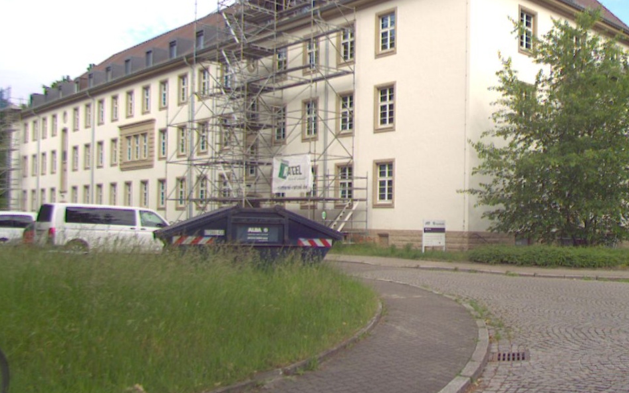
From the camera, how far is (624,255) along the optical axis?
65.5 ft

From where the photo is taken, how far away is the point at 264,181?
129ft

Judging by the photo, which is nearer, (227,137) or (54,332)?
(54,332)

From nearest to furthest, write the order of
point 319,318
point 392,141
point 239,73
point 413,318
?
1. point 319,318
2. point 413,318
3. point 392,141
4. point 239,73

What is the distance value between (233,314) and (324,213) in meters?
22.3

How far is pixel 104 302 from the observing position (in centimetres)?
783

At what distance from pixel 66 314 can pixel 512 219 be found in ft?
64.2

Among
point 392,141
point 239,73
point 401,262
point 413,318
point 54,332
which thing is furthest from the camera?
point 239,73

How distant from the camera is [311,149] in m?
31.0

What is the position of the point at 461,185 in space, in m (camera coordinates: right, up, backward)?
(6.22, 0.44, -27.34)

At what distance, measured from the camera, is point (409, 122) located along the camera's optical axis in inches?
1178

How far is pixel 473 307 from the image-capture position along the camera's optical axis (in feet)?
36.1

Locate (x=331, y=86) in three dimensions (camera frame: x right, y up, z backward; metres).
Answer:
(0.94, 5.48, -34.69)

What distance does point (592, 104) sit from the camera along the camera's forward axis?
21.7m

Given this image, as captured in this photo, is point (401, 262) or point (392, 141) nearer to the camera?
point (401, 262)

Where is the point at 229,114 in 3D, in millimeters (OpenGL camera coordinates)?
(-5090, 4911, -42771)

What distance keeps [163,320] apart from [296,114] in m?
31.0

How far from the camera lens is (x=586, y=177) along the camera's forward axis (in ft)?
69.4

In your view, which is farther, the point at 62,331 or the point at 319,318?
the point at 319,318

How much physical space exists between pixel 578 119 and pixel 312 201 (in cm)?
1633

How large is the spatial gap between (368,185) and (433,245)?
5.09 meters

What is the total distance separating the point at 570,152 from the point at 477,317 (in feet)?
43.1

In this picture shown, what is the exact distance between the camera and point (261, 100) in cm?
3990
